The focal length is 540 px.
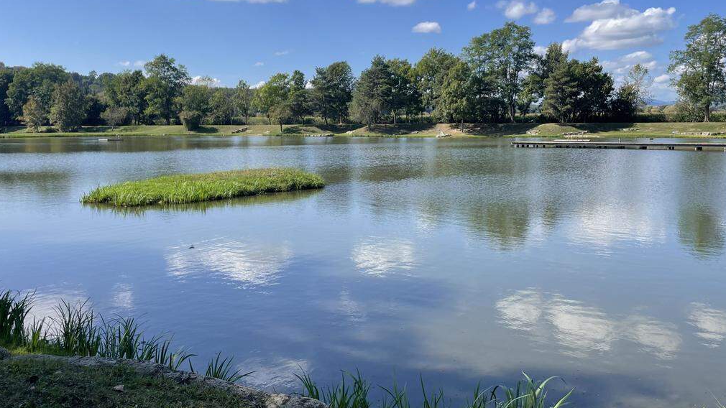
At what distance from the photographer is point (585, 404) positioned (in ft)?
21.8

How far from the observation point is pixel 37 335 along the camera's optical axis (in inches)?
275

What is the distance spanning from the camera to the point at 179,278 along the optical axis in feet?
39.0

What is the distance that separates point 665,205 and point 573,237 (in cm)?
787

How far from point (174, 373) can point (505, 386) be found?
414 cm

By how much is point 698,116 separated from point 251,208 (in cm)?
7914

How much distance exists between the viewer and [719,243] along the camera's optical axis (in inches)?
590

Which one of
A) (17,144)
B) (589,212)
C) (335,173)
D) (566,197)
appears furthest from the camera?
(17,144)

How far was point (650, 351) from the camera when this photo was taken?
26.7 feet

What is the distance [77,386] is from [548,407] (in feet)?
16.6

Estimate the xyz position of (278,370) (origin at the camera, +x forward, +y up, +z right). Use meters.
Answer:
(7.52, -2.30, -1.17)

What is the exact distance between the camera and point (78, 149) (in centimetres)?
5842

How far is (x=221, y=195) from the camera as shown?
23681mm

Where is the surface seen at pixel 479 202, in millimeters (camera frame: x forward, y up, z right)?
(22105, 79, 4684)

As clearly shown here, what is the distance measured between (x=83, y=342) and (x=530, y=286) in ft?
27.0

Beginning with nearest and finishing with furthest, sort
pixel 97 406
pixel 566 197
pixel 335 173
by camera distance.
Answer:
pixel 97 406
pixel 566 197
pixel 335 173

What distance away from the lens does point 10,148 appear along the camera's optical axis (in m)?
61.5

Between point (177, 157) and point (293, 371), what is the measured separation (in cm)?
4172

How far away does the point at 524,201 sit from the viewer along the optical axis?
22175 mm

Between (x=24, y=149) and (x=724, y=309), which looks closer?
(x=724, y=309)

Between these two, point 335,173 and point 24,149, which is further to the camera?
point 24,149

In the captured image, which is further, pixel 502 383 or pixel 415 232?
pixel 415 232

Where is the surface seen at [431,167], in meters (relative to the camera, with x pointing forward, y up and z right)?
(37.61, 2.57, 4.72)
